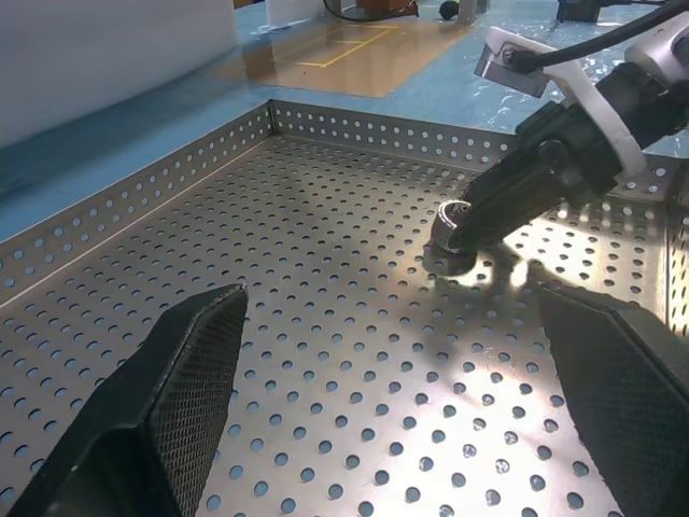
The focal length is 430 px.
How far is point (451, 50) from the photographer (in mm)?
652

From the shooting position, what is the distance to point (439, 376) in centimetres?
21.6

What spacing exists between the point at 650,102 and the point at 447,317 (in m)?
0.153

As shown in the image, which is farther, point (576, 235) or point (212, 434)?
point (576, 235)

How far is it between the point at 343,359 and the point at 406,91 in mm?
407

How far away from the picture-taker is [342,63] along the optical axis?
64.1 centimetres

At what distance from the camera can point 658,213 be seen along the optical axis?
305 mm

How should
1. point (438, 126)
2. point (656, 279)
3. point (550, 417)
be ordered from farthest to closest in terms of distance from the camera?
point (438, 126) → point (656, 279) → point (550, 417)

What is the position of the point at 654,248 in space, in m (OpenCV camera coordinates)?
(0.205, -0.008, 0.278)

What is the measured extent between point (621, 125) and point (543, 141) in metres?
0.038

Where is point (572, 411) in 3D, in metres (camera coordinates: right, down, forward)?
(0.047, 0.032, 0.087)

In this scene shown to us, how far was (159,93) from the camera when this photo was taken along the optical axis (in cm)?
60.5

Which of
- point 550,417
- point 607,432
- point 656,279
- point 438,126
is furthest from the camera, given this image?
point 438,126

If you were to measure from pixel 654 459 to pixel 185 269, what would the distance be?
0.280m

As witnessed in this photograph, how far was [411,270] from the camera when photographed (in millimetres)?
280

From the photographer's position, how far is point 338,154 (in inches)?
16.22

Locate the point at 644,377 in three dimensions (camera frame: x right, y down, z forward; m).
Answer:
(0.047, 0.019, 0.066)

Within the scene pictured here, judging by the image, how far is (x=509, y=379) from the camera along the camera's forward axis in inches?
8.33

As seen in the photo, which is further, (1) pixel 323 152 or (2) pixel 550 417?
(1) pixel 323 152

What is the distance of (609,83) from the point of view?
0.739 feet

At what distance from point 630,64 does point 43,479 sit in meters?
0.285

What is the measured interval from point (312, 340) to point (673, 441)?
19.0cm

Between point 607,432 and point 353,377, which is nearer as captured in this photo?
point 607,432
